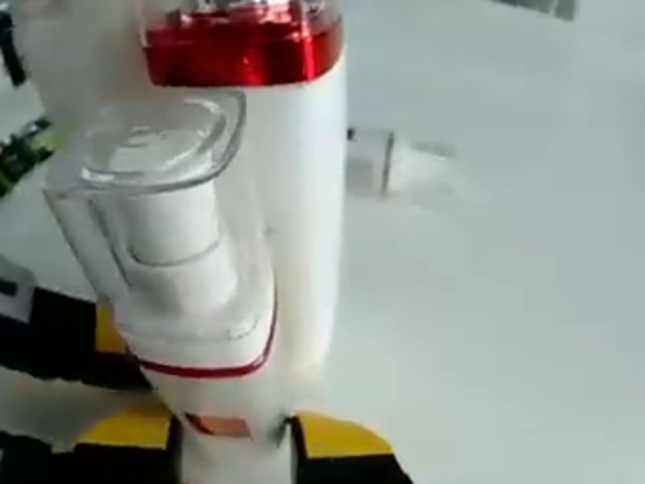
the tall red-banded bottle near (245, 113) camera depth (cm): 7
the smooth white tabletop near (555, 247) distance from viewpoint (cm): 20
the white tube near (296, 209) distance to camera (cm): 8
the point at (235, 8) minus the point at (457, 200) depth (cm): -17
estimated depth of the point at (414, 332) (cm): 17
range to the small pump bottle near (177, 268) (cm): 6
